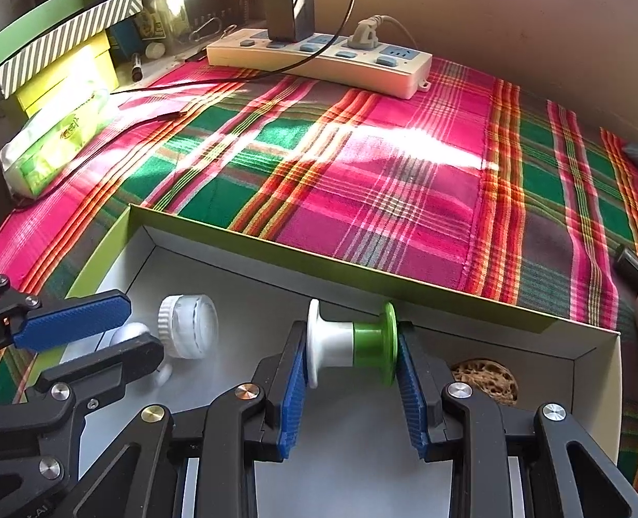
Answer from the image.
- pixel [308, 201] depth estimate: 0.18 meters
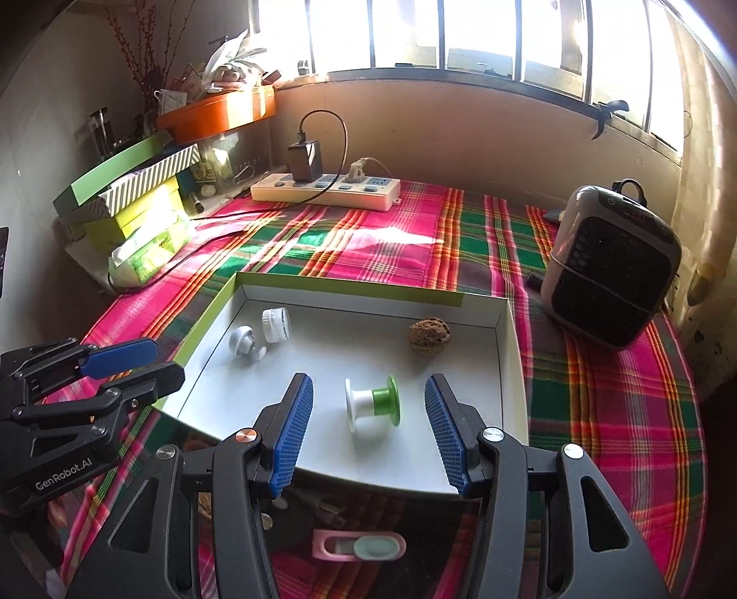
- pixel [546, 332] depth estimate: 0.22 meters
